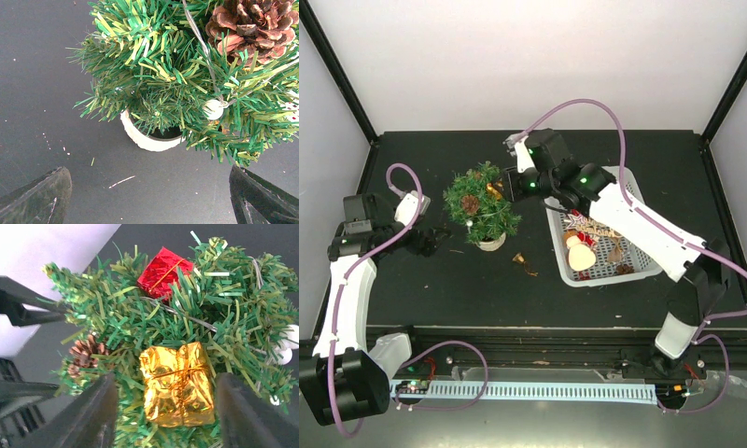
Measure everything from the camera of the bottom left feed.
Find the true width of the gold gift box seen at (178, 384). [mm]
33 mm
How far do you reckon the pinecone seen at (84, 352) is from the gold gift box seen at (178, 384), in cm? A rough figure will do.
7 cm
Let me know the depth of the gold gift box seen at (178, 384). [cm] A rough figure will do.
11 cm
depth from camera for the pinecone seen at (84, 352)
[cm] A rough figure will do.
16 cm
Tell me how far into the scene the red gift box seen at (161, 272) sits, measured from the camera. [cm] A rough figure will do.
17 cm
